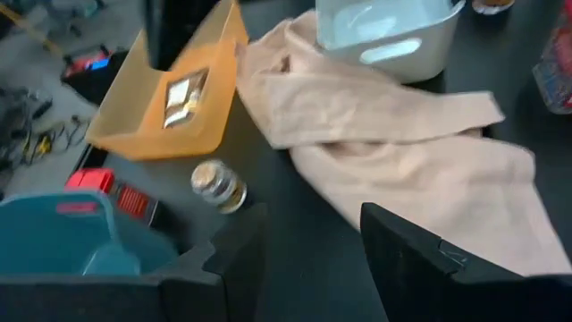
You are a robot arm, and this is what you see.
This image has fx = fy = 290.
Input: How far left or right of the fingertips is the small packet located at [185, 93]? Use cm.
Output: left: 17.5 centimetres
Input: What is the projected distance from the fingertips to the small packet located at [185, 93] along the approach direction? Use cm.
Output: approximately 37.1 centimetres
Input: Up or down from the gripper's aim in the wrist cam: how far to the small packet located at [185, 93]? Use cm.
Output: up: 0.4 centimetres
